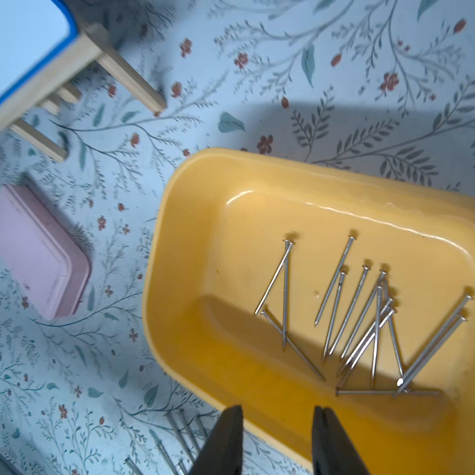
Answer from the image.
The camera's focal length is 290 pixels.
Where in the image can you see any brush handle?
brush handle not found

How far is it, along the gripper's heading, from the fingertips to the box located at x=178, y=253? A rough figure will do. Spell it out.
one hundred sixty-one millimetres

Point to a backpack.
not in view

